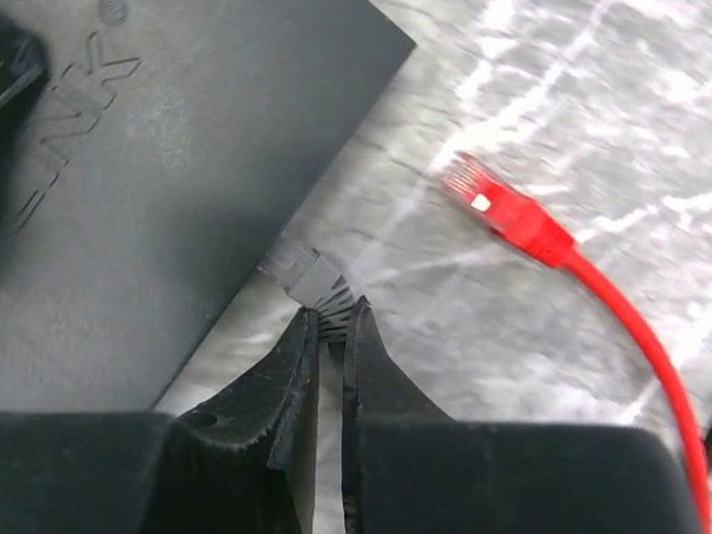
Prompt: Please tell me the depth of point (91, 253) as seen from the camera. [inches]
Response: Approx. 4.5 in

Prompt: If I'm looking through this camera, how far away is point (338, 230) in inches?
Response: Approx. 5.9 in

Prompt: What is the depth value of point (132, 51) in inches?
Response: Approx. 4.2 in

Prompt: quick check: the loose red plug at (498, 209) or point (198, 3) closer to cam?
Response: Point (198, 3)

